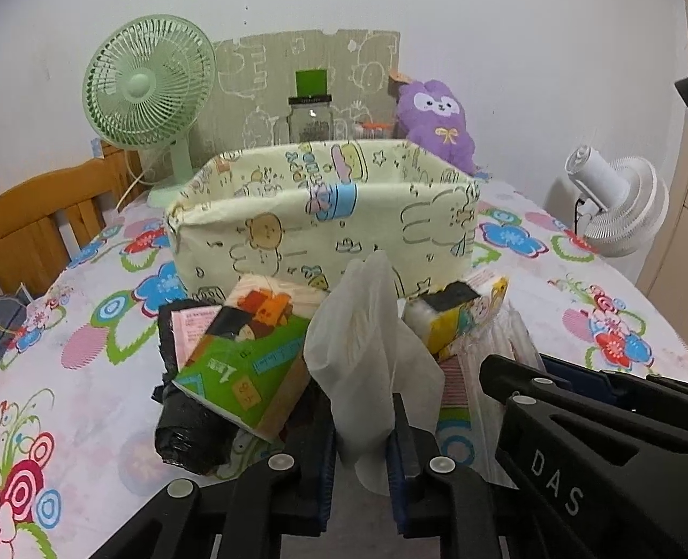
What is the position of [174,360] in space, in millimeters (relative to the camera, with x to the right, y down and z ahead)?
(-94, 42, 161)

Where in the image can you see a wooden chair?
[22, 229]

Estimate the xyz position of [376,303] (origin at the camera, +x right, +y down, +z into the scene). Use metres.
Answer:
(0.011, 0.008, 0.111)

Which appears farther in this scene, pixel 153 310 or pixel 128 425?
pixel 153 310

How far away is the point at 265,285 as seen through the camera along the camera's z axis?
16.4 centimetres

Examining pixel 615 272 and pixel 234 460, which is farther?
pixel 615 272

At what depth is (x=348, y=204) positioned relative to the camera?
0.183 m

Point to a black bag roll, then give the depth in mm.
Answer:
[188, 428], 133 mm

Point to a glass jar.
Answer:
(309, 119)

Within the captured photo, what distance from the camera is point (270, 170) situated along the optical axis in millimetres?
305

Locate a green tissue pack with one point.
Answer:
[246, 363]

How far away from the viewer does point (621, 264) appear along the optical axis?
892 millimetres

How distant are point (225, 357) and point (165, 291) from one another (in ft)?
0.601

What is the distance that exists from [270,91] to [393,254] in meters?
0.547

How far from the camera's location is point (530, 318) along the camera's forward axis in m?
0.228

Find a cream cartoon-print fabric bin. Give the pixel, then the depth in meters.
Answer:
(322, 219), 0.187 meters

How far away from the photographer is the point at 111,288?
0.290 m

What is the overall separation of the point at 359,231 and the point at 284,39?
1.853 ft

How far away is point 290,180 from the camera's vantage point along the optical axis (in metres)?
0.312

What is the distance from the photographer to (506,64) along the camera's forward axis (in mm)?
568

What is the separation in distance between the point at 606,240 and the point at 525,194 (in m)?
0.255

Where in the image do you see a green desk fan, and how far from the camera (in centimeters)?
[148,96], 34.9 centimeters

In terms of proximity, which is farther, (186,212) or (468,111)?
(468,111)
